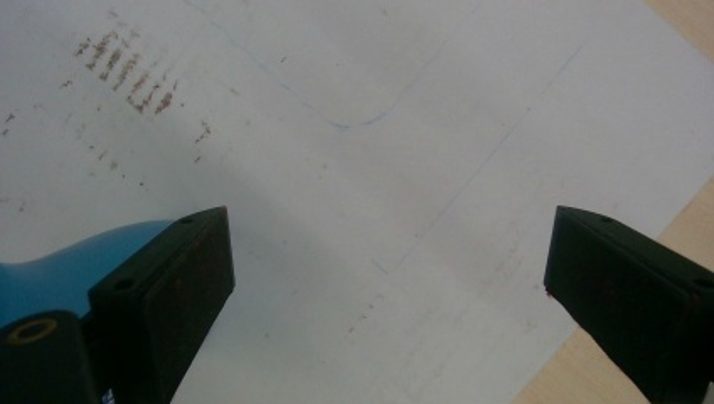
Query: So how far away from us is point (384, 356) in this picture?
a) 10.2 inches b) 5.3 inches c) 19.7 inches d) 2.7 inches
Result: a) 10.2 inches
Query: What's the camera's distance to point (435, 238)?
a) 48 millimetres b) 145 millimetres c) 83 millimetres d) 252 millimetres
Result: d) 252 millimetres
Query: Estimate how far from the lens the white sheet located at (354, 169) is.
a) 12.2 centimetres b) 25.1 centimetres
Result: b) 25.1 centimetres
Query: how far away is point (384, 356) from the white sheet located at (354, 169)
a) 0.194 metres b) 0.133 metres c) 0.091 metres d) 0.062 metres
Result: b) 0.133 metres
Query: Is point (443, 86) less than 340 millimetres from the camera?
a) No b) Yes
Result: b) Yes
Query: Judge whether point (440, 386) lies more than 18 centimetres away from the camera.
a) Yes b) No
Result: a) Yes
